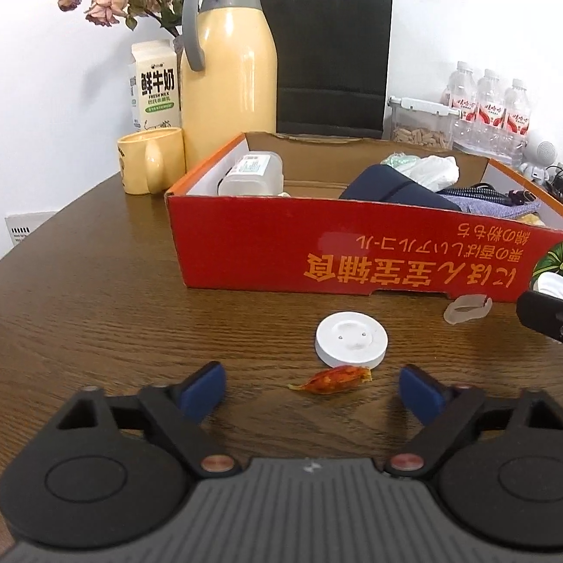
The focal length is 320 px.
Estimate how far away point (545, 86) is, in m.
0.467
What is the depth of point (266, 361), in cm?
17.5
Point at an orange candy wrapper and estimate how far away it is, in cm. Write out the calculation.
Position in the image: (330, 379)
Edges: (293, 390), (371, 371)
Apparent size = √((371 − 293)² + (390 − 371)²) = 80 px
Actual size ≈ 4.0 cm
Distance = focal length × actual size / apparent size = 320 × 4.0 / 80 = 16.0 cm
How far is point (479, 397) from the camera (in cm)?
8.5
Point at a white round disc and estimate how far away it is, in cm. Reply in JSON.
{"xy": [351, 342], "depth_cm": 17.7}
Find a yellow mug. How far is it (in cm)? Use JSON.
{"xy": [151, 163], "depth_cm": 32.7}
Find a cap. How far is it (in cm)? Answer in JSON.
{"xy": [560, 289], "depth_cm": 14.0}
